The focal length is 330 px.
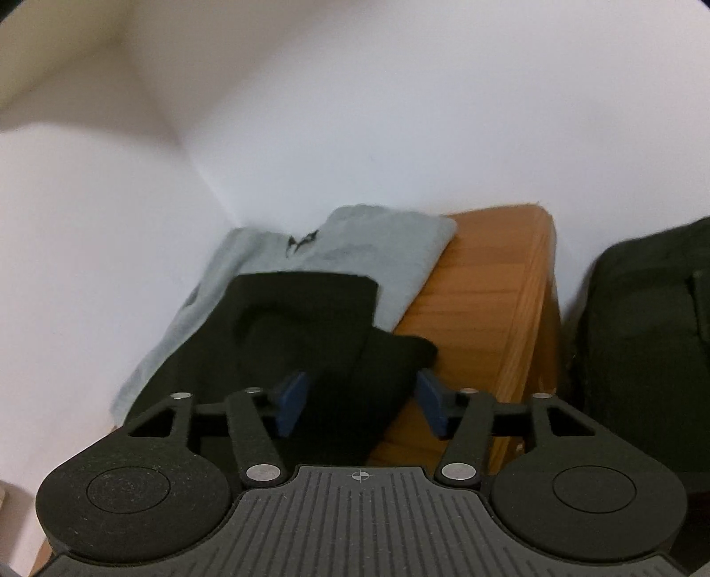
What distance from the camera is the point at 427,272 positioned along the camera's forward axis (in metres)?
0.230

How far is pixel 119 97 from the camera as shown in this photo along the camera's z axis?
30.2 centimetres

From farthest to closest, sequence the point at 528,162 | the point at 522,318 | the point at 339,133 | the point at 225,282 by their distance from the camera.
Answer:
1. the point at 225,282
2. the point at 339,133
3. the point at 528,162
4. the point at 522,318

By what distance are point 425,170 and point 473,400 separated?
0.229 meters

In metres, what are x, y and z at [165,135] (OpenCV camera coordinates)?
(-0.276, -0.230, 0.366)

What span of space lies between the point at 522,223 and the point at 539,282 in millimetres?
64

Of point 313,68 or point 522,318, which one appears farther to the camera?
point 313,68

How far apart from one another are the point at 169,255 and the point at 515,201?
16.17 inches

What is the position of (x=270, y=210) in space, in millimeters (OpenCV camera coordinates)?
(-117, -114, 406)

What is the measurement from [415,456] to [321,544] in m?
0.110

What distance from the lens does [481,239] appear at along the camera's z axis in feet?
0.775

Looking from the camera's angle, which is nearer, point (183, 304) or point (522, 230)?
point (522, 230)

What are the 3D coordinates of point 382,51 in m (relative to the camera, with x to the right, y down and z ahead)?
(0.016, -0.188, 0.201)

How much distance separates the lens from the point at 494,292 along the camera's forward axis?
193mm

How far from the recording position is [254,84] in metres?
0.270

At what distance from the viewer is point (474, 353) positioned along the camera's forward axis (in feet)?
0.559

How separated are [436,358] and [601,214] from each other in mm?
182

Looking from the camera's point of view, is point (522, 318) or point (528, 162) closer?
point (522, 318)

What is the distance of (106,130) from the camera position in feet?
0.987

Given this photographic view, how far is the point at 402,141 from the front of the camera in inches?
10.08

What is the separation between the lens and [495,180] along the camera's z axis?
9.48 inches

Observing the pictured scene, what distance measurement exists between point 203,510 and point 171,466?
0.014 m

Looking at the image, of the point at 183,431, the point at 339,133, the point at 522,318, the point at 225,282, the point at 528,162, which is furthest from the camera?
the point at 225,282
